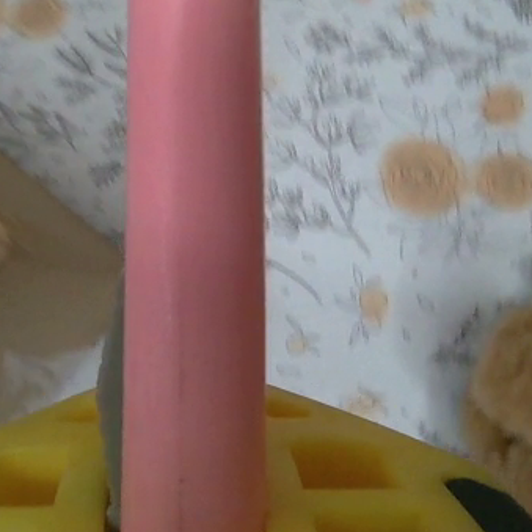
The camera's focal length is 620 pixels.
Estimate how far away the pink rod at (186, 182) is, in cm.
5.6
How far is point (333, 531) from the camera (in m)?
0.059
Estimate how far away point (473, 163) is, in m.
0.300
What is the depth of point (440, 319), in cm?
28.6
